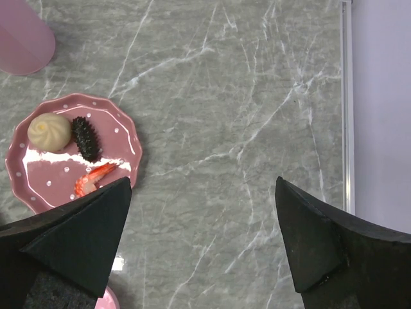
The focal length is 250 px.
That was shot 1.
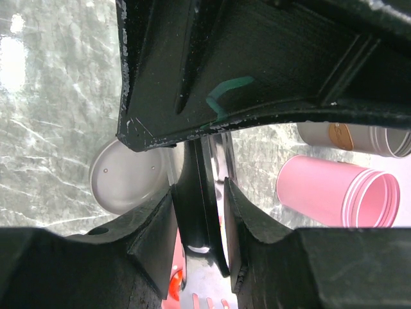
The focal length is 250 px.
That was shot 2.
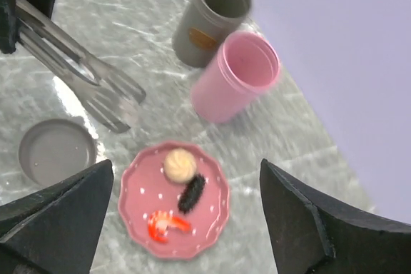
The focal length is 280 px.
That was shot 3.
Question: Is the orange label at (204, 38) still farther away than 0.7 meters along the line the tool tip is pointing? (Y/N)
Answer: N

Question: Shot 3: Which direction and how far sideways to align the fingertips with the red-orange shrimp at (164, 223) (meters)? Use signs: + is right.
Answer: -0.044

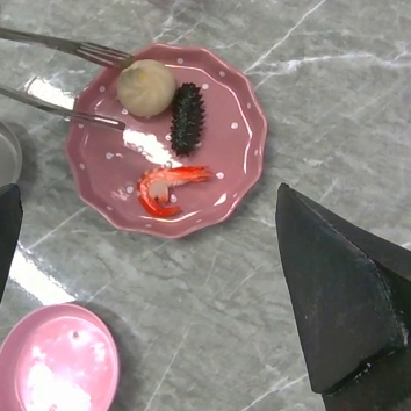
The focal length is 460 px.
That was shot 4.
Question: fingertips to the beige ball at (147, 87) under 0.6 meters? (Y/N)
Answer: Y

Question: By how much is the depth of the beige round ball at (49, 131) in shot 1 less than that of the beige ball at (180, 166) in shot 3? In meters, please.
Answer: 0.112

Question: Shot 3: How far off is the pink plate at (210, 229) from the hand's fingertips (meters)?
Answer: 0.371

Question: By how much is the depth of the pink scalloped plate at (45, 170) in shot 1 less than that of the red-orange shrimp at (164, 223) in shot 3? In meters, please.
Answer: 0.075

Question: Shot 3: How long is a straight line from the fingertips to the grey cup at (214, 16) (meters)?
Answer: 0.378

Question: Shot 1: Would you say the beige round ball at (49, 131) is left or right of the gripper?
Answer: left

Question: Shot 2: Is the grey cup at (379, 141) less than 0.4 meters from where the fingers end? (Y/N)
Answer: Y

